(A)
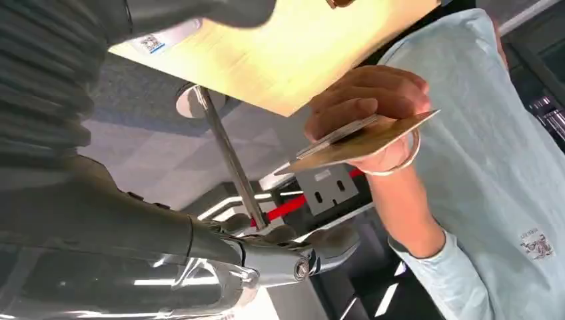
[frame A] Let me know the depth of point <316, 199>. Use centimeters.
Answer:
114.4
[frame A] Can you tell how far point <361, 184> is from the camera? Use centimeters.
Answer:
114.5
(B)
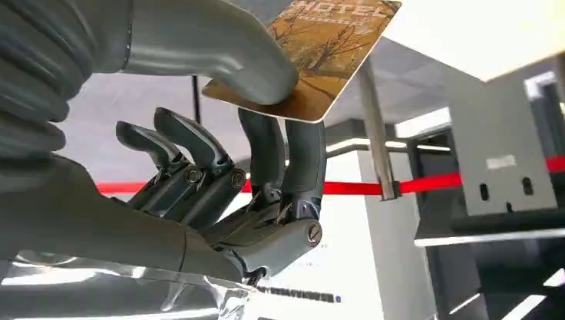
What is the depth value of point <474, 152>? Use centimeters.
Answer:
91.5
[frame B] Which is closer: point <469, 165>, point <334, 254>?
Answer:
point <469, 165>
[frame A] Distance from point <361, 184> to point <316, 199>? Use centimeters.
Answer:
19.3
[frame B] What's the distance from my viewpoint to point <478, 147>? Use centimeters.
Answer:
91.1
